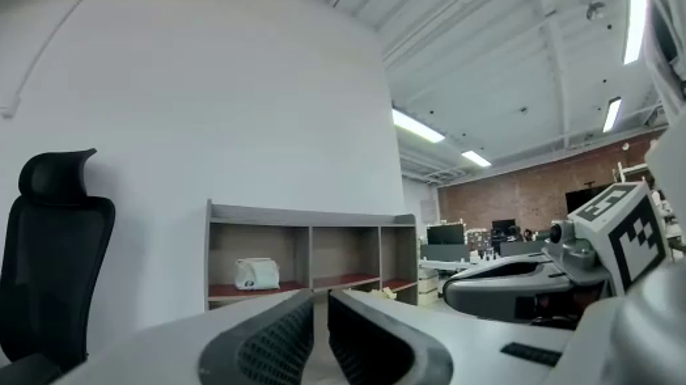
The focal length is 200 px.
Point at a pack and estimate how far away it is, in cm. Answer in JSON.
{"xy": [252, 274], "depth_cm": 53.9}
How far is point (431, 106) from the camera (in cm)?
240.9
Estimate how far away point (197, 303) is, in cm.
52.4
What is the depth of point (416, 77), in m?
1.955
